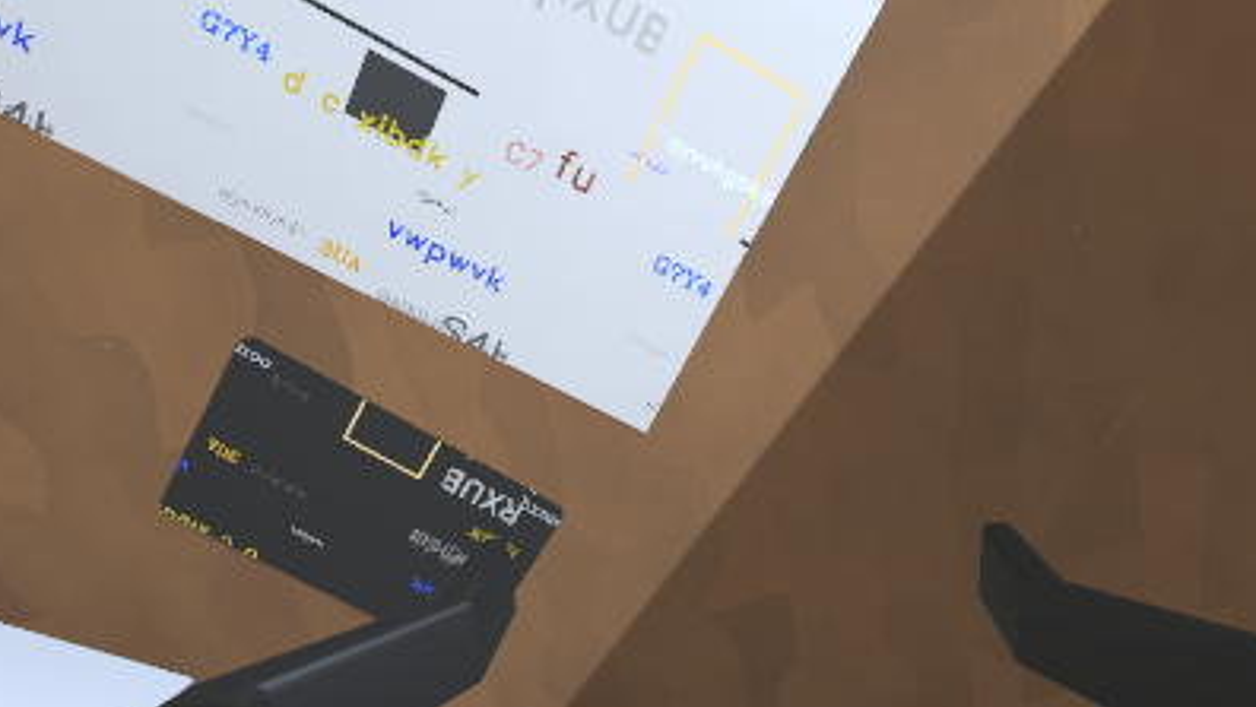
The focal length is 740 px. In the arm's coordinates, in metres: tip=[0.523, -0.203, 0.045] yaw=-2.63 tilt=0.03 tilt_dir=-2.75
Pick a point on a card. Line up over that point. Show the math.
Card: at (344, 489)
Going straight down, the gripper lands at: (732, 400)
Offset right in the image ≈ -0.098 m
Offset up in the image ≈ -0.019 m
Image right, in the arm's axes = (cos(yaw), sin(yaw)) = (cos(-2.63), sin(-2.63)) = (-0.872, -0.490)
Image up, in the arm's axes = (-sin(yaw), cos(yaw)) = (0.490, -0.872)
Move = offset right × image right + offset up × image up = -0.098 × (-0.872, -0.490) + (-0.019) × (0.490, -0.872) = (0.076, 0.065) m
Goal = tip + move = (0.523, -0.203) + (0.076, 0.065) = (0.599, -0.138) m
Distance to move = √(0.076² + 0.065²) = 0.100 m
Lined up before moving (within 0.02 m)? 0.100 ≥ 0.02, so no
